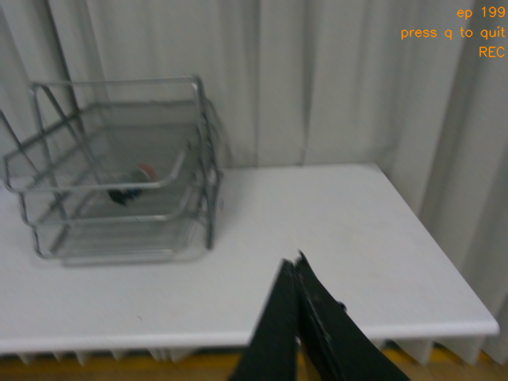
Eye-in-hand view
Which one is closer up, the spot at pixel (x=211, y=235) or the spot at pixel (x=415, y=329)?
The spot at pixel (x=415, y=329)
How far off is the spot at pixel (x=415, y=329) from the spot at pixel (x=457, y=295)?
Roughly 9.4 centimetres
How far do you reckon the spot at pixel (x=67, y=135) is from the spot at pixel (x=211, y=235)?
Roughly 32.7 centimetres
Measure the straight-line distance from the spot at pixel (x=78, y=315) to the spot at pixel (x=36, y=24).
Roughly 50.5 centimetres
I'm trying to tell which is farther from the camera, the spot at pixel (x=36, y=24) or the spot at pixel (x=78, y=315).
The spot at pixel (x=36, y=24)
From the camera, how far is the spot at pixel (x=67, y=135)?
Roughly 57.0 centimetres
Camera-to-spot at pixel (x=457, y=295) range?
Roughly 43.4 centimetres
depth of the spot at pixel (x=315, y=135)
Roughly 68.4 centimetres
